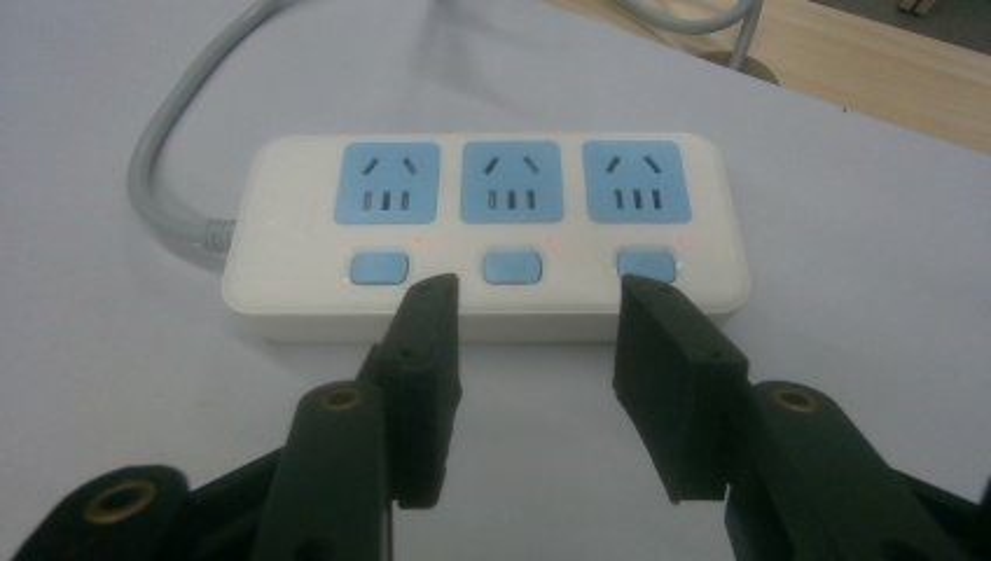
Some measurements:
To fit around the power strip @ (484,241), the fingers should spread 7.2 cm.
Lengthwise, the power strip @ (484,241) comes in at around 16.5 cm.
